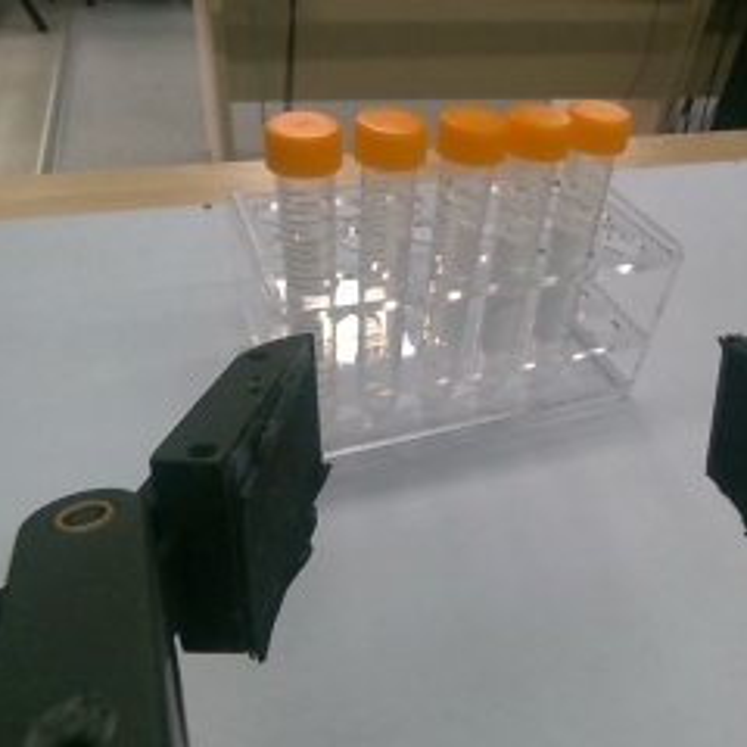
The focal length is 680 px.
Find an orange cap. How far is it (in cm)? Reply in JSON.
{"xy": [303, 132], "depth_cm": 18.2}
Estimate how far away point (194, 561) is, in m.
0.07
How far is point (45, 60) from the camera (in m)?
2.50
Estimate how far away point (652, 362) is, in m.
0.32
